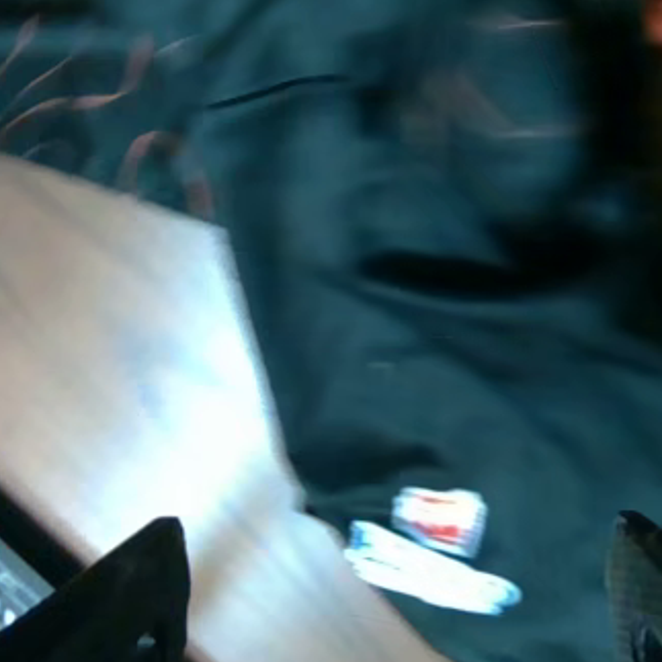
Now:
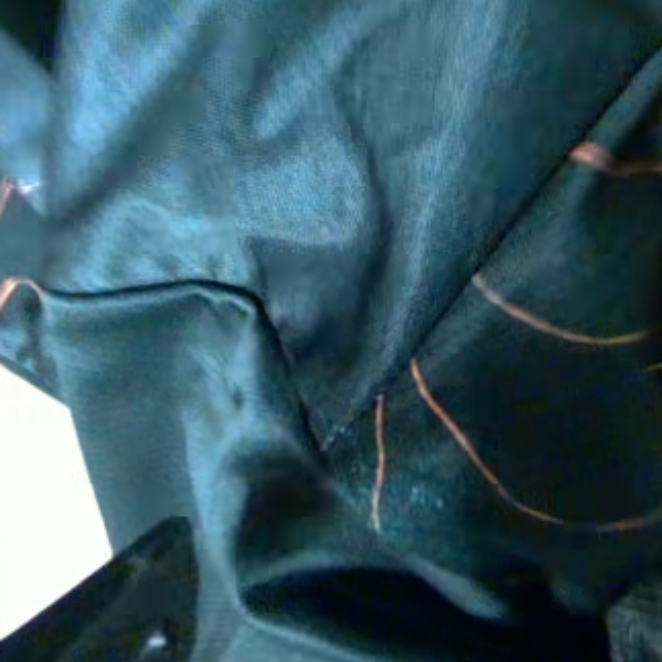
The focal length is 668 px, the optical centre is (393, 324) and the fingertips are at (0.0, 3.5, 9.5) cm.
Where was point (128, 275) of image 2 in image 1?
[262, 84]
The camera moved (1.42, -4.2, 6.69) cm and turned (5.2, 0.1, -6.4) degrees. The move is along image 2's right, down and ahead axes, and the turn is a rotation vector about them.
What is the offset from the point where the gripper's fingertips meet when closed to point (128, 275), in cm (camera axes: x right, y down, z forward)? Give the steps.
Match in image 1: (262, 84)
Lens distortion: small
Corrected for the turn = (262, 84) rotated by (-5.2, -0.1, 6.4) degrees = (288, 138)
Parallax in x = 288 − 128 = 160 px
Pixels from centre = 288 − 393 = -105 px
Depth = (focal length × move right − pixels from centre × move ahead) ÷ parallax = (668 × 1.42 − (-105) × 6.69) ÷ 160 = (948.56 − (-702.45)) ÷ 160 = 1651.01 ÷ 160 = 10.3 cm
Right of the camera = (x − centre x) × depth ÷ focal length = (128 − 393) × 10.3 ÷ 668 = -4.1 cm
Down from the camera = (y − centre y) × depth ÷ focal length = (275 − 324) × 10.3 ÷ 668 = -0.8 cm
Offset = (right, down, depth) − fingertips = (-4.1, -0.8, 10.3) − (0.0, 3.5, 9.5) = (-4.1, -4.3, 0.8) cm
Between the fingers? no
